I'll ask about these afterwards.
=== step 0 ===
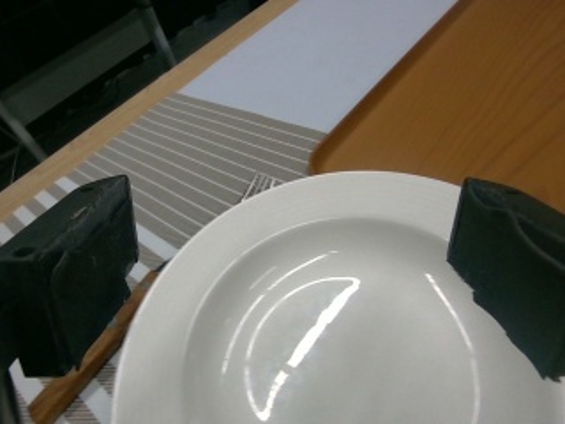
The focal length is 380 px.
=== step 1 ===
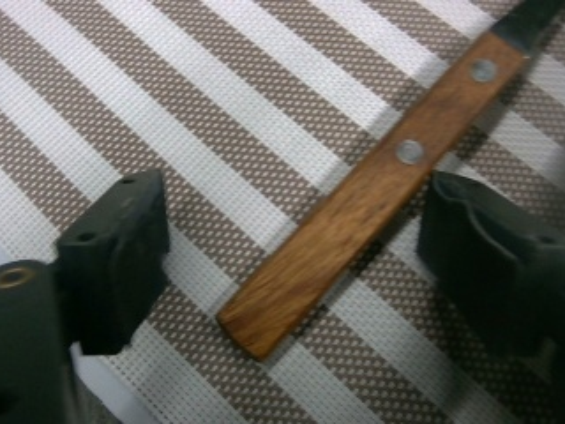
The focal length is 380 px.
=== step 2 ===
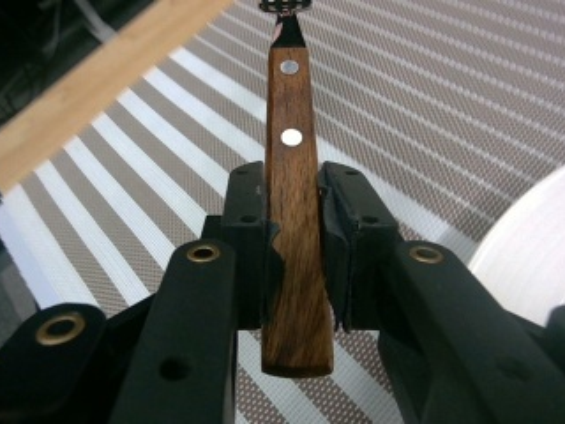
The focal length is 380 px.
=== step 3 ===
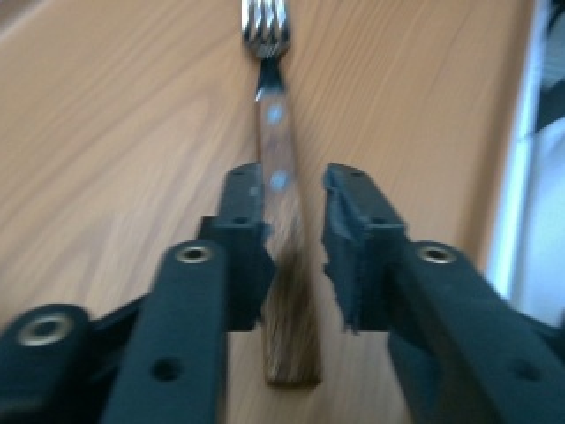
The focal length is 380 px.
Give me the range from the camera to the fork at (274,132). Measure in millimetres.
153 mm.
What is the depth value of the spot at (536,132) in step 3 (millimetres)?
161 mm.
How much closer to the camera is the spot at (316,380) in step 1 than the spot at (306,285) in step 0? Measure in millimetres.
120 mm.
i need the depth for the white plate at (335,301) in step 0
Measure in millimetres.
205 mm.
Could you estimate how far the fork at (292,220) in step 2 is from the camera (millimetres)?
107 mm.
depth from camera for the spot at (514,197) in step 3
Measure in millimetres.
144 mm.
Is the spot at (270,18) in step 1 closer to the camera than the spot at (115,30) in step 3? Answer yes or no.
Yes.
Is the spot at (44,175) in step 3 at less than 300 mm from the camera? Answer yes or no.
Yes.
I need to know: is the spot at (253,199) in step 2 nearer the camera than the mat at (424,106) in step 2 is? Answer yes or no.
Yes.
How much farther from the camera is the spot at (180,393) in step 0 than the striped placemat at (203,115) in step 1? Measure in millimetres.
62 mm.
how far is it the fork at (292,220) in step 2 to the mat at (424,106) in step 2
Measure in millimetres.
119 mm.
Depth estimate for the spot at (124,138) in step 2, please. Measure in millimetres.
226 mm.
